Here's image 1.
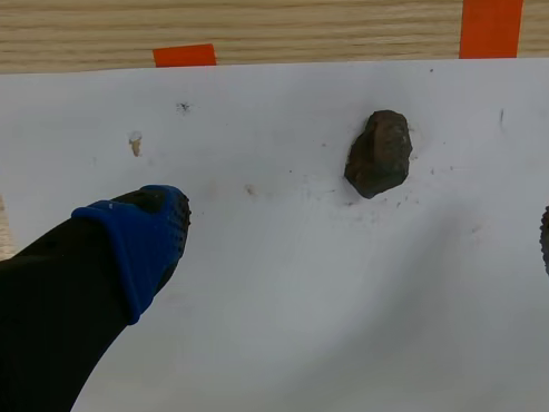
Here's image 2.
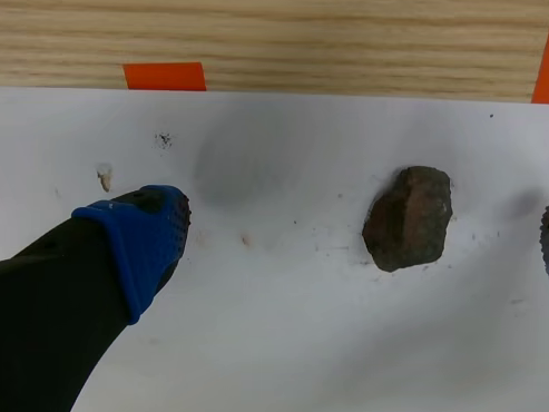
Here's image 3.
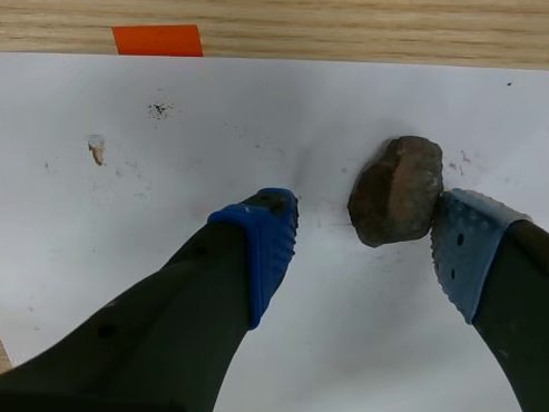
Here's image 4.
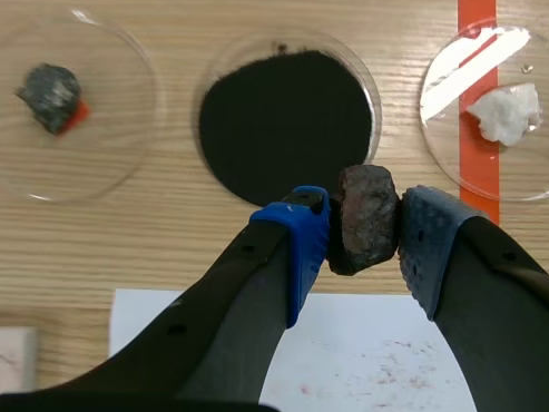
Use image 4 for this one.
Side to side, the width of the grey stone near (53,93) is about 2.5 centimeters.
